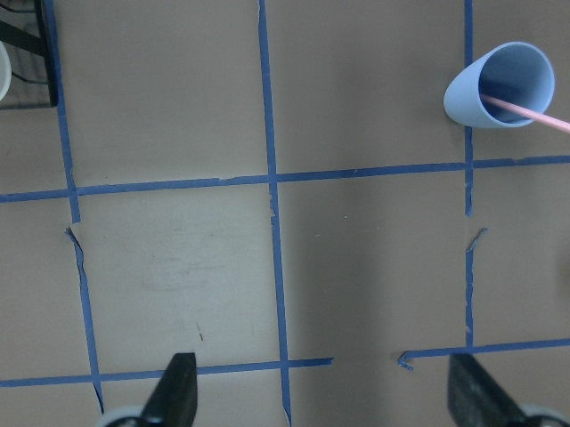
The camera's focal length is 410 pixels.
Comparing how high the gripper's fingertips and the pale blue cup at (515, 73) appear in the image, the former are lower.
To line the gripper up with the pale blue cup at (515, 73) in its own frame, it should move 228 mm to the right and 177 mm up.
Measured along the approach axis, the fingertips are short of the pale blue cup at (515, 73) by 292 mm.
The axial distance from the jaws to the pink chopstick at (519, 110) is 262 mm.
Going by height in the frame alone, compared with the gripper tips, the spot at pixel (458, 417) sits lower.
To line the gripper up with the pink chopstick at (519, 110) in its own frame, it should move 218 mm to the right and 134 mm up.
